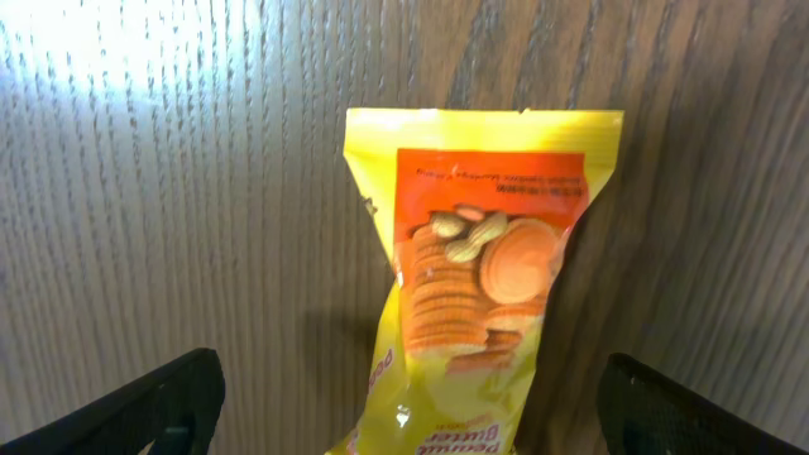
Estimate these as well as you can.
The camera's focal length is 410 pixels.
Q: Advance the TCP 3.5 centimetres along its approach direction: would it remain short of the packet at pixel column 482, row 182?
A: nope
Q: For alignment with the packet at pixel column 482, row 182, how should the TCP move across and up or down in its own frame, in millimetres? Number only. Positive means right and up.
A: (18, 40)
